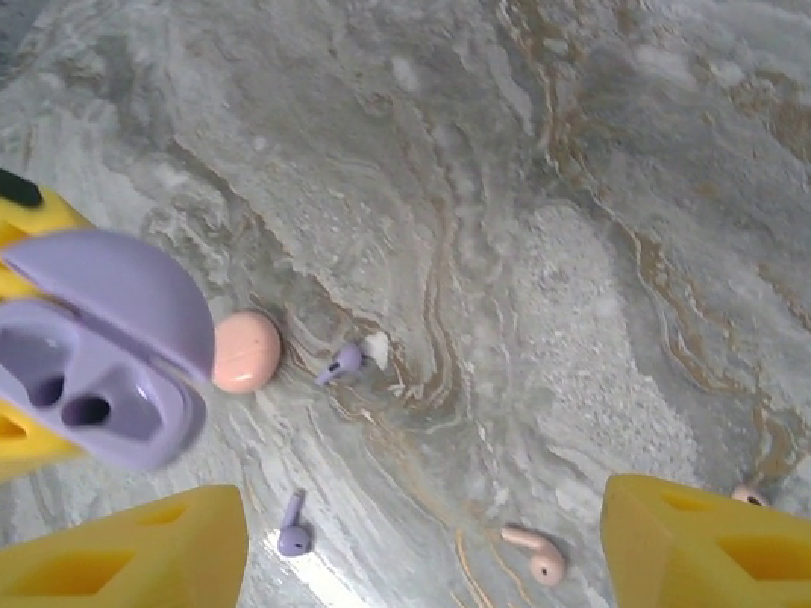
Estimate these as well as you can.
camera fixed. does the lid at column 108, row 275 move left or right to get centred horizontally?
right
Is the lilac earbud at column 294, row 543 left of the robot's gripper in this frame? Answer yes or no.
yes
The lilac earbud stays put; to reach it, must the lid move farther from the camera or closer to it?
farther
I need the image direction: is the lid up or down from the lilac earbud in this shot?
up
